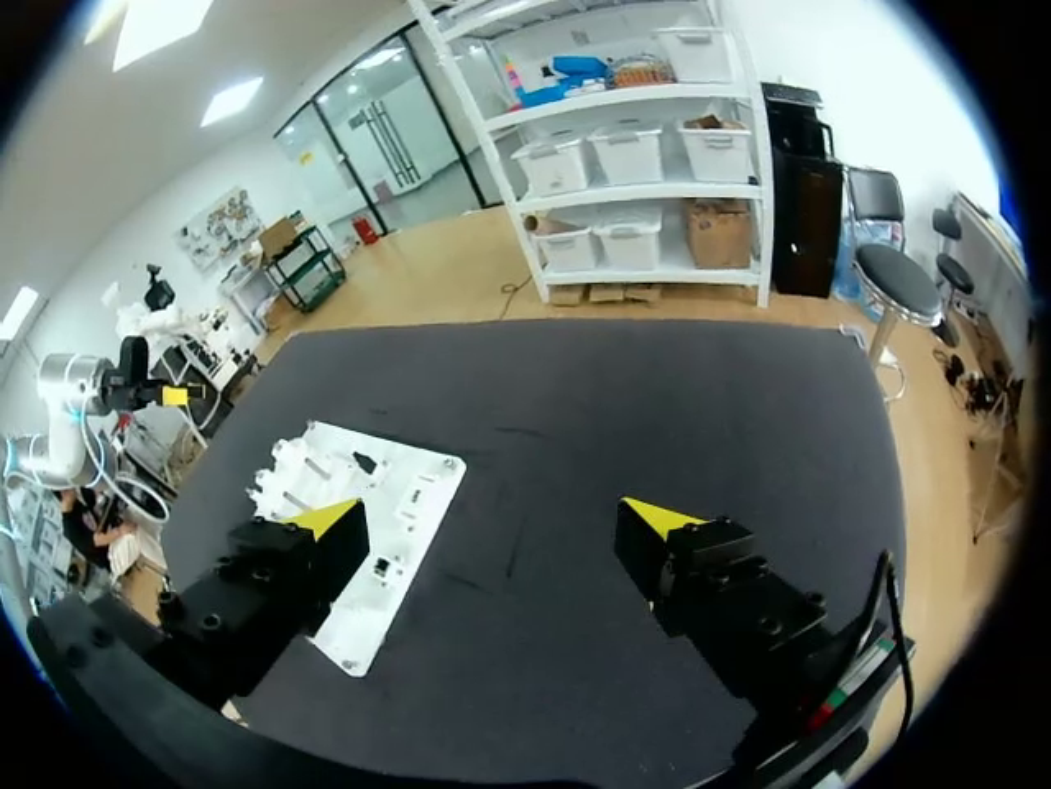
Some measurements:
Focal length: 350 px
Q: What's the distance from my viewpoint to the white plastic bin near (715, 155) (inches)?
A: 33.9
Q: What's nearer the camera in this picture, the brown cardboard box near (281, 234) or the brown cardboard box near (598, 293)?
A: brown cardboard box near (598, 293)
